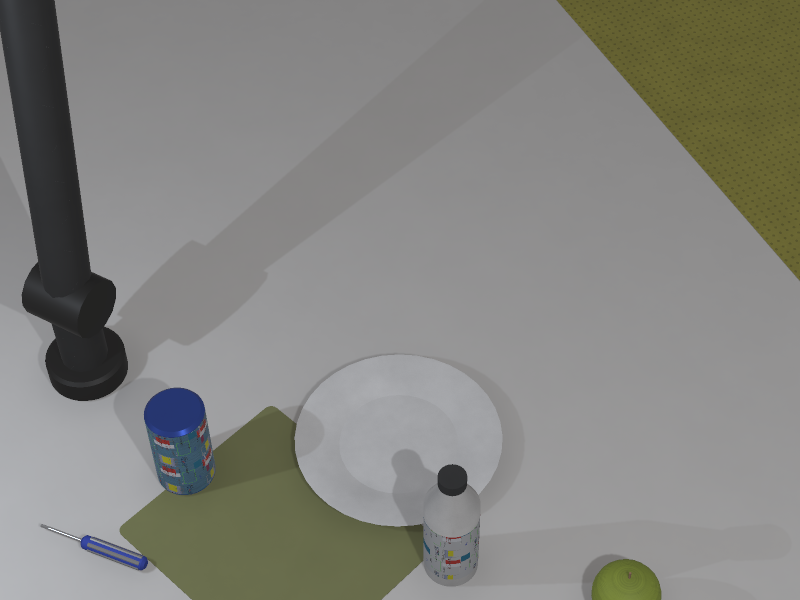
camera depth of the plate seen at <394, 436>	187 cm
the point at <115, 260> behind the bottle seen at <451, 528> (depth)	39 cm
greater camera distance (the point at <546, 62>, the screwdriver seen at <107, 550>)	The point at <546, 62>
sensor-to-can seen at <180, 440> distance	174 cm
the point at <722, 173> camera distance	320 cm
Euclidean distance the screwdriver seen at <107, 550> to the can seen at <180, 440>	15 cm
